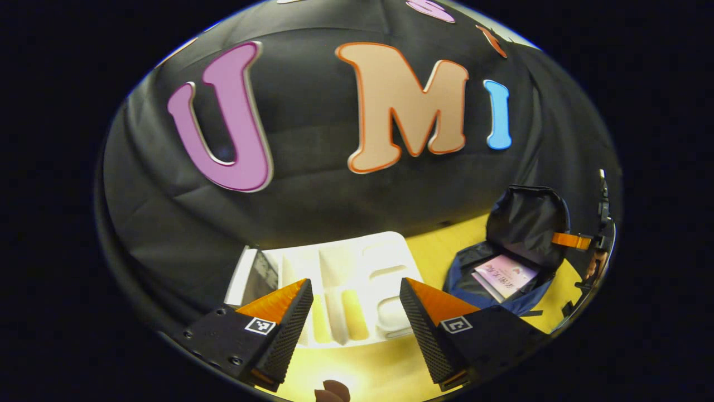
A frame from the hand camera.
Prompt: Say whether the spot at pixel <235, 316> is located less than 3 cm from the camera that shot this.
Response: No.

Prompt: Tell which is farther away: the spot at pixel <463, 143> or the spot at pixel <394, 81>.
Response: The spot at pixel <463, 143>.

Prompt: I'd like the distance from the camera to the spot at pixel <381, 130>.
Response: 29.4 cm.

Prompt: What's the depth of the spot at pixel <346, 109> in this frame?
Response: 27.0 cm.

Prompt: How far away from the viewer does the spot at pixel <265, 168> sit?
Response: 23.1 cm.

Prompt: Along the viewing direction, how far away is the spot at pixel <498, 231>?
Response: 33.7 cm.

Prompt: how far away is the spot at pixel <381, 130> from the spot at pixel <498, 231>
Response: 38.9 cm.

